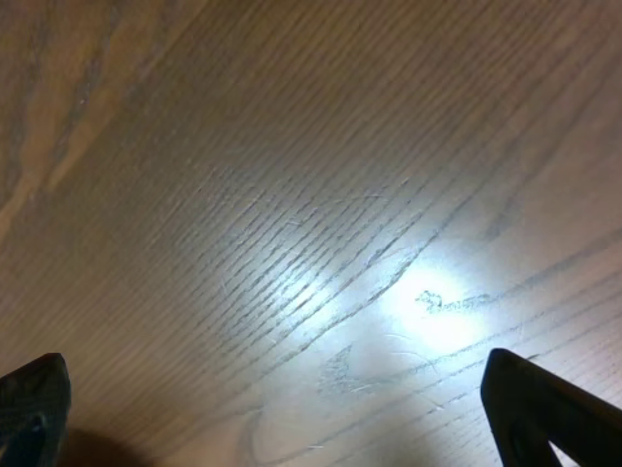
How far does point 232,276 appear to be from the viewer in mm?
230

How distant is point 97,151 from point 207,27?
0.263 ft

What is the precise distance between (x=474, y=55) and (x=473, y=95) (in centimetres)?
1.7

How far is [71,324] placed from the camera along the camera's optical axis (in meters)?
0.239

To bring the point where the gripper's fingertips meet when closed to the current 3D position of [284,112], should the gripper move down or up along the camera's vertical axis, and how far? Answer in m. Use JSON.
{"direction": "up", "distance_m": 0.091}

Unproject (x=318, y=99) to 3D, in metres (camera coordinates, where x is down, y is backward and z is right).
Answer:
(-0.062, -0.195, 0.003)

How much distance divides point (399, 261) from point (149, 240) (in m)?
0.135

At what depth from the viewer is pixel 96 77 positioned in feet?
0.607

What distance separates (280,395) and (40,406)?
201mm

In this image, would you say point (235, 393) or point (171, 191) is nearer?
point (171, 191)

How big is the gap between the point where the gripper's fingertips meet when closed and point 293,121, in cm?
13.6

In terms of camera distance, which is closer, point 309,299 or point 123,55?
point 123,55

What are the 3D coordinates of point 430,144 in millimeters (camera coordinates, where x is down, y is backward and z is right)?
(-42, -206, 57)

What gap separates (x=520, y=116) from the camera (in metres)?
0.203

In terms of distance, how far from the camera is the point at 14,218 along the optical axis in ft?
0.690

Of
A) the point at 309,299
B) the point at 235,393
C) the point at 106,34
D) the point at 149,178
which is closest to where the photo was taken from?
the point at 106,34

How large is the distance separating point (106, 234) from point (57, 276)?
43 millimetres

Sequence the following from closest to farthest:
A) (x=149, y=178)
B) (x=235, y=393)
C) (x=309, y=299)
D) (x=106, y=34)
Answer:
(x=106, y=34), (x=149, y=178), (x=309, y=299), (x=235, y=393)

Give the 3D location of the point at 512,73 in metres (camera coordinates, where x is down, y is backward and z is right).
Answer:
(-0.071, -0.195, 0.089)

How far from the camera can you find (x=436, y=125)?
20.3cm

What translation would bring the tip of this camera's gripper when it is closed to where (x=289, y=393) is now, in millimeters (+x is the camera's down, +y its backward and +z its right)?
(67, -172, -5)

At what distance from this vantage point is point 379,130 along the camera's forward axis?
20.2cm

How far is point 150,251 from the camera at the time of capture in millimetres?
222

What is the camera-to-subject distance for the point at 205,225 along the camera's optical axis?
0.217 meters

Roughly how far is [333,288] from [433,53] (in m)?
0.126

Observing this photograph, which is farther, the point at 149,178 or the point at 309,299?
the point at 309,299

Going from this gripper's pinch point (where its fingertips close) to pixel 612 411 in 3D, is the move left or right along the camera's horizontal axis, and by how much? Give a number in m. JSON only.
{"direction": "right", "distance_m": 0.055}
